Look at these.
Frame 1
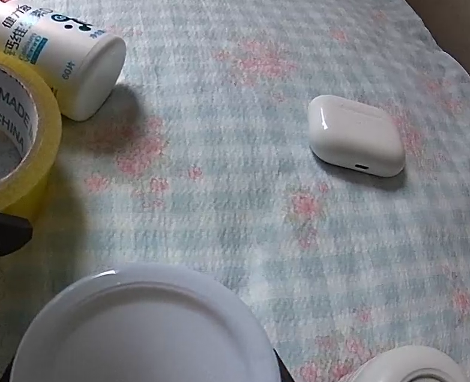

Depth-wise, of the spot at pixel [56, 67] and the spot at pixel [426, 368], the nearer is the spot at pixel [426, 368].
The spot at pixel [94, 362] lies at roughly 8 centimeters from the camera.
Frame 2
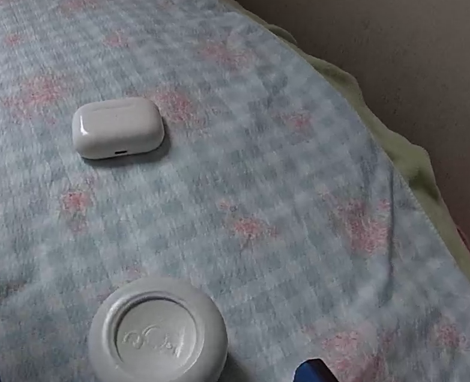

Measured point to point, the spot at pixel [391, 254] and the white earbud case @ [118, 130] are 20 centimeters apart.
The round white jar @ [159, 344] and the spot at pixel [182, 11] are 35 centimeters apart.
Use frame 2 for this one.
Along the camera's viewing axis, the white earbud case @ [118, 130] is 22 centimeters out.
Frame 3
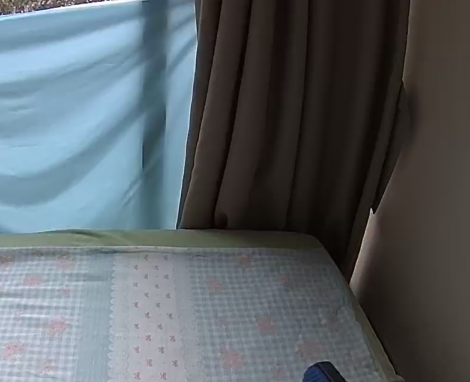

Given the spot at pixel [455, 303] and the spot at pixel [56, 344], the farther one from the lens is the spot at pixel [455, 303].
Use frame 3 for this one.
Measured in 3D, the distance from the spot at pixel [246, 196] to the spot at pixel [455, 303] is 59 centimeters.
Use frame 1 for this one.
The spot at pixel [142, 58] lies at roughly 21 centimeters from the camera.
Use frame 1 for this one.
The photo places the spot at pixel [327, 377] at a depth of 13 centimeters.
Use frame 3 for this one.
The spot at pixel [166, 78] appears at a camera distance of 92 centimeters.
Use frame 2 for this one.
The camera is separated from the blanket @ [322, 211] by 24 centimeters.
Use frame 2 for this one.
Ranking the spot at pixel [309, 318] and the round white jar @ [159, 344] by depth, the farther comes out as the spot at pixel [309, 318].
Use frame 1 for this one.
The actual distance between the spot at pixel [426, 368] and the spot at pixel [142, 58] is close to 21 centimeters.
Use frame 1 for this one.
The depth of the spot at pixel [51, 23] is 15 centimeters.
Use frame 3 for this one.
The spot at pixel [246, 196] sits 98 centimeters from the camera.
